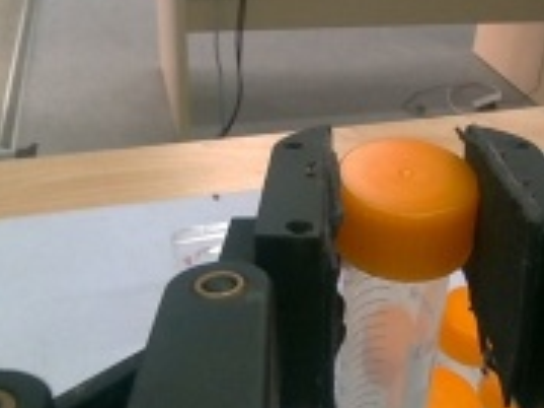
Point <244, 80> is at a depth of 213.9cm.
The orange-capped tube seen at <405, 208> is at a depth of 9.3cm.
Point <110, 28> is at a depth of 246.6cm.
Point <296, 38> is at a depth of 245.7cm.
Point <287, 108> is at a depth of 200.4cm.
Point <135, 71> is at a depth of 217.7cm.
